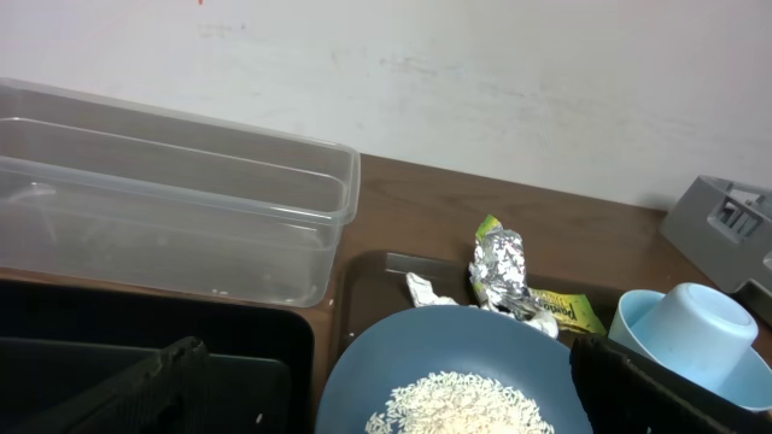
As the image shows it, is the light-blue bowl seen at (746, 387) left or right of the foil wrapper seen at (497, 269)? right
Hey, if I want the gripper to keep clear of the light-blue bowl seen at (746, 387), should it head down or up in the picture? up
Take the light-blue bowl seen at (746, 387) as the reference point: in the frame, is the foil wrapper up or down from it? up
